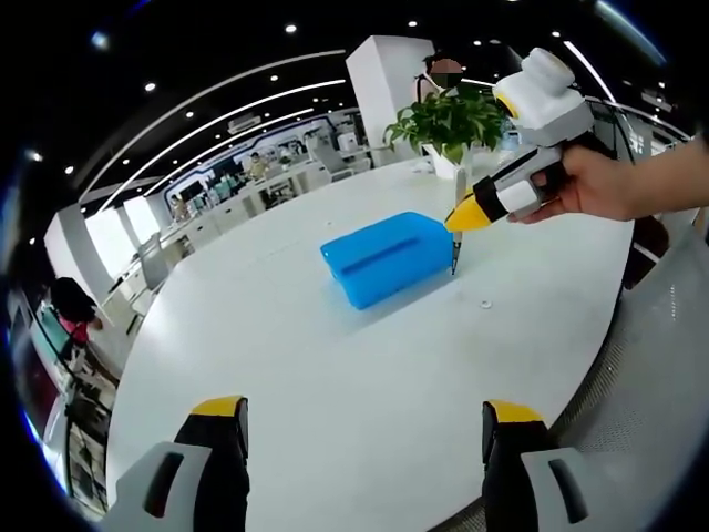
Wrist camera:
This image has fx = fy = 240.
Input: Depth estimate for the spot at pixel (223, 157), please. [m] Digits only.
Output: 3.59
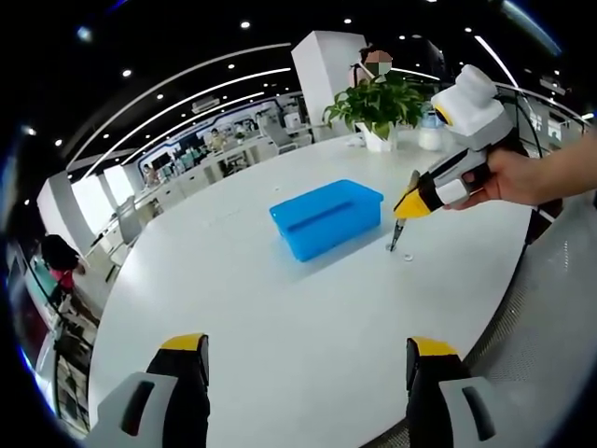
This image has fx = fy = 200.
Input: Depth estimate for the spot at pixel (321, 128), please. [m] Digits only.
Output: 2.77
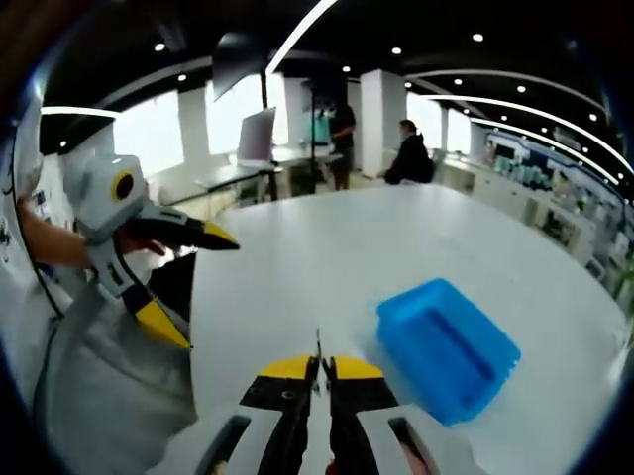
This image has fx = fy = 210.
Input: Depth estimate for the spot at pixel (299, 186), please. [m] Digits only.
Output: 2.44
